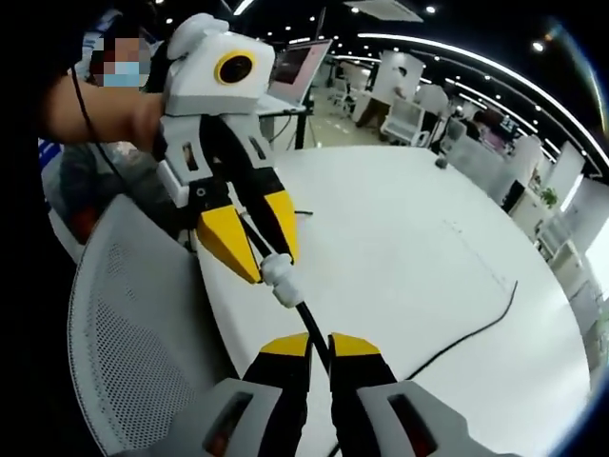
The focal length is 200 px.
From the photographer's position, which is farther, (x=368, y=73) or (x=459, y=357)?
(x=368, y=73)

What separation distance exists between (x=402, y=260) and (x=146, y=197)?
28.83 inches

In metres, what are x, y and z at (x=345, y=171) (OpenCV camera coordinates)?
(0.098, -0.189, 0.567)

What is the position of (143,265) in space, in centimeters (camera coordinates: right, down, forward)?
(-21.8, 3.7, 18.9)

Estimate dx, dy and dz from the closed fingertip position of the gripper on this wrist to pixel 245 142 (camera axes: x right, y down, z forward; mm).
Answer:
(-55, -134, 11)

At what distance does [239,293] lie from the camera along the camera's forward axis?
27.4 centimetres

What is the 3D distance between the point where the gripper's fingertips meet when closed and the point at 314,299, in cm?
16.3

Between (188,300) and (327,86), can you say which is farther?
(327,86)

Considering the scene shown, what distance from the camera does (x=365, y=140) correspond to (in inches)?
123.48

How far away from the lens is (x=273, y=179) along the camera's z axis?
14.2cm

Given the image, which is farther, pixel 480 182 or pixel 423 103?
pixel 423 103

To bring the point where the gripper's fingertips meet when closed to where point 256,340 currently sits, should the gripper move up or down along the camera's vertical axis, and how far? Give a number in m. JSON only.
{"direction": "down", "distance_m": 0.074}

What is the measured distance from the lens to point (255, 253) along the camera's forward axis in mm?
322

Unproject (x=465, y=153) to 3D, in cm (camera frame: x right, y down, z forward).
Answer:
(92.8, -50.0, 88.3)

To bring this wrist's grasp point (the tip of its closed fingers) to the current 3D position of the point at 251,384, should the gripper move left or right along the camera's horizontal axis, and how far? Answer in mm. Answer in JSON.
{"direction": "left", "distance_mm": 24}

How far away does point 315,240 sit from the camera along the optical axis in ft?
1.20

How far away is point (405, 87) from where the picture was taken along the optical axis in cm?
251.5

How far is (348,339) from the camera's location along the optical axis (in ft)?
0.31

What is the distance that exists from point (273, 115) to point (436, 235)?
53.9 cm

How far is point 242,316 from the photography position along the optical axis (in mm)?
251

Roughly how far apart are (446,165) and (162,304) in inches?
44.68

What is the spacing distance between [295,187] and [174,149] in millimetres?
387

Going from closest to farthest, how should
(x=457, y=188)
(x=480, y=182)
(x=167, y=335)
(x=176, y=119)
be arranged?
(x=176, y=119) → (x=167, y=335) → (x=457, y=188) → (x=480, y=182)

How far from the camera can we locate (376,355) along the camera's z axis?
0.07 m

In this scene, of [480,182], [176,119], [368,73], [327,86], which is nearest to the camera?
[176,119]

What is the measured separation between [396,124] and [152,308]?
2739 mm

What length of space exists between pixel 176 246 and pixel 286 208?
26.0cm
